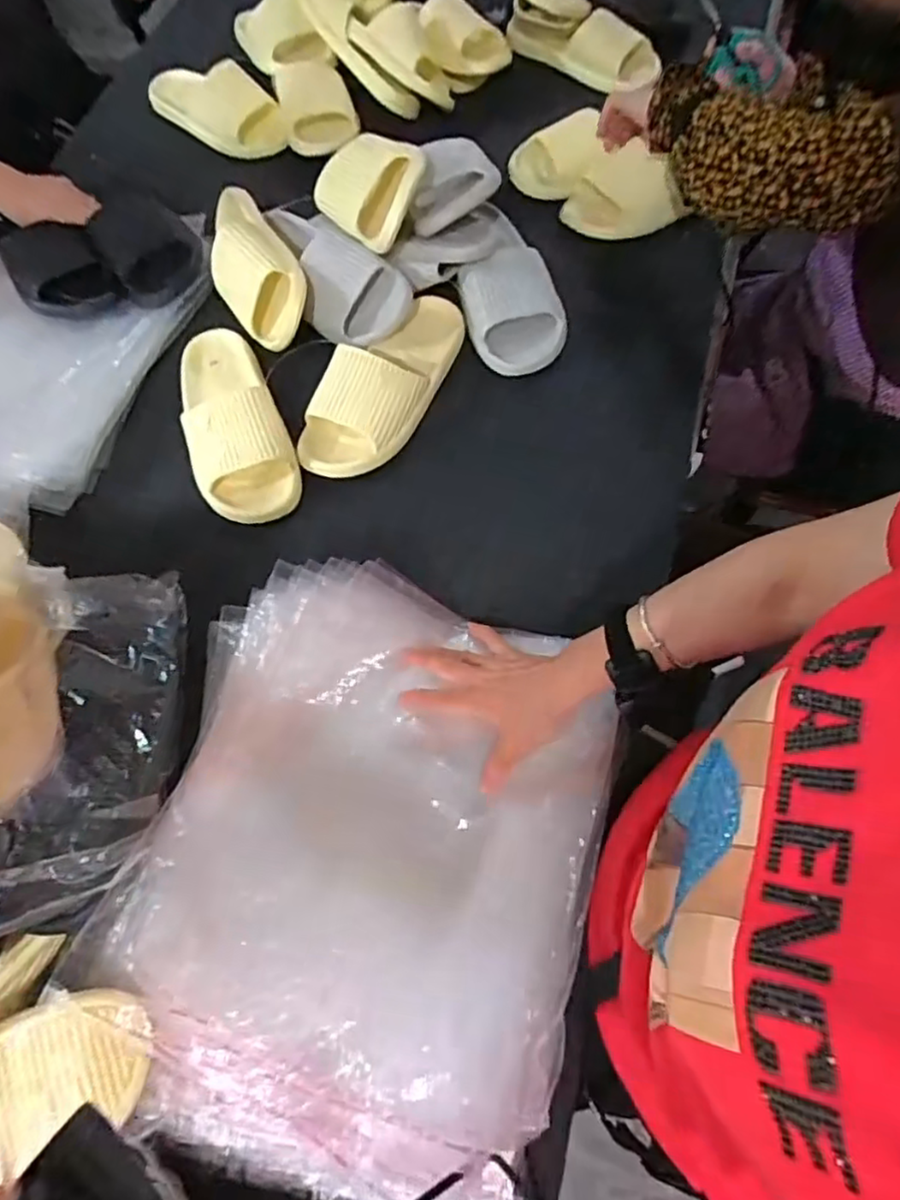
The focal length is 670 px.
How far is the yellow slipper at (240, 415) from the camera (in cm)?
73.9
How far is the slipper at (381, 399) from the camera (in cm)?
75.7
